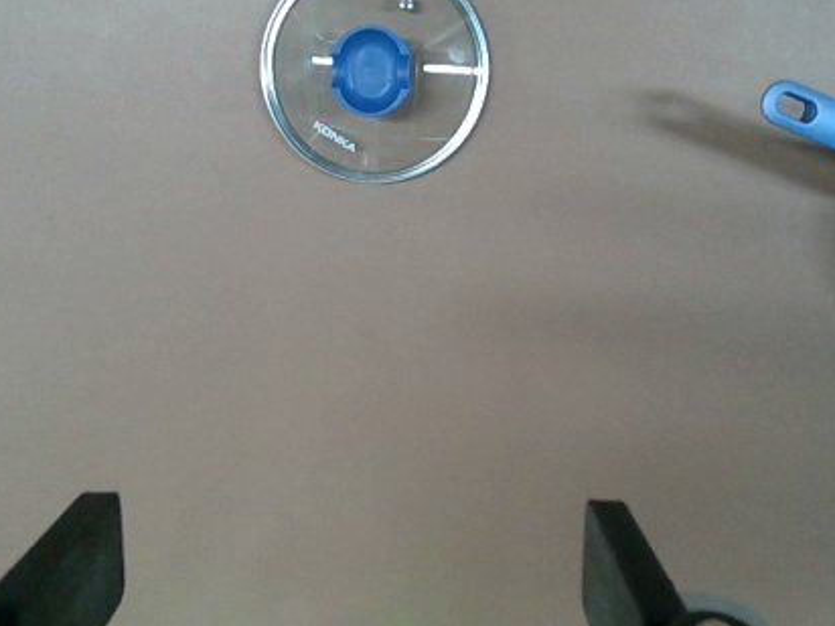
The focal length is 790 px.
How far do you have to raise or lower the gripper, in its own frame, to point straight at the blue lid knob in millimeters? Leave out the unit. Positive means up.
+160

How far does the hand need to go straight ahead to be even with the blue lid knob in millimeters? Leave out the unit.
393

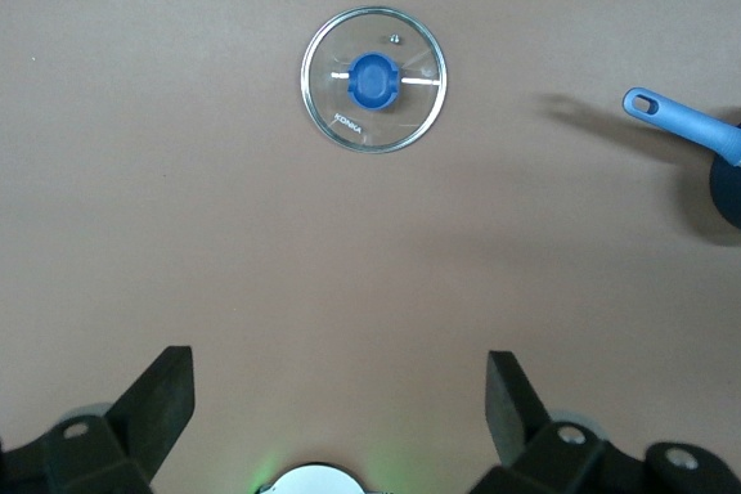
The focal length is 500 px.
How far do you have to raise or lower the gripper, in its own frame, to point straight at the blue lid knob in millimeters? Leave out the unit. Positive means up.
+156

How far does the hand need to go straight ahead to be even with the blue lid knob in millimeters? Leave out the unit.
391

